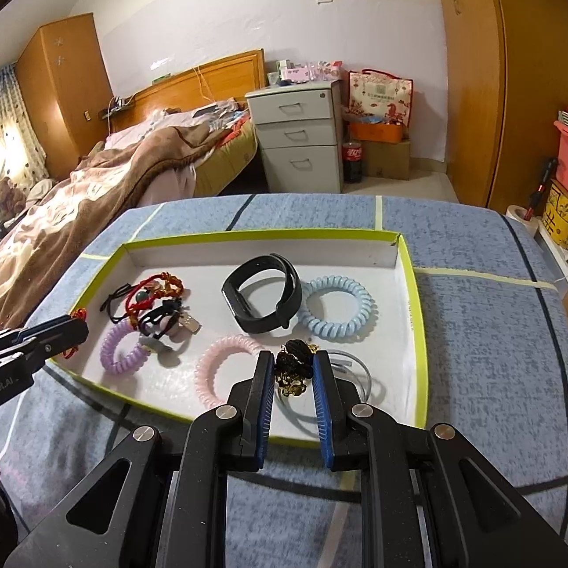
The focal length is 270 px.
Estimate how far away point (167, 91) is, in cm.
136.4
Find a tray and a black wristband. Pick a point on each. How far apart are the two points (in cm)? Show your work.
Tray: at (391, 345), depth ~ 16.4 cm
Black wristband: at (288, 305), depth ~ 17.2 cm
Offset across the image ~ 7.1 cm
Depth offset = 17.2 - 16.4 = 0.8 cm
Straight-line distance = sqrt(offset across the image**2 + depth offset**2) = sqrt(7.1**2 + 0.8**2) = 7.1 cm
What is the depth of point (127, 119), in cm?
156.5
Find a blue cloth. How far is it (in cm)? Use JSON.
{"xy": [498, 382], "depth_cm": 12.8}
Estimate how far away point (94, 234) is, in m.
0.548
